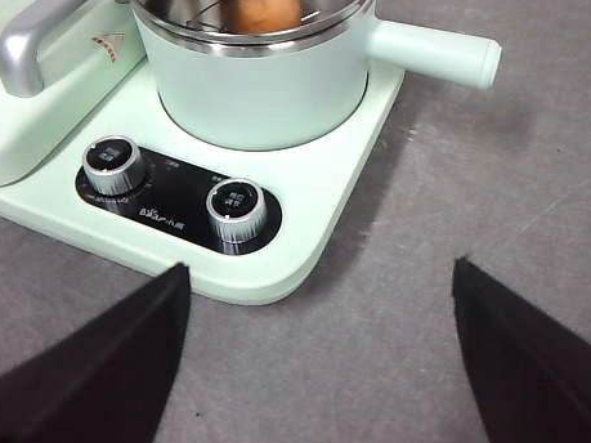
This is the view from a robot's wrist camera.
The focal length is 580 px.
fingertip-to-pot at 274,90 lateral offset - left by 0.03 m
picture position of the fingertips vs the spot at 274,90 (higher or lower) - lower
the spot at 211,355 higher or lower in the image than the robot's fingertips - lower
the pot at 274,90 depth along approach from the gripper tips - 0.23 m
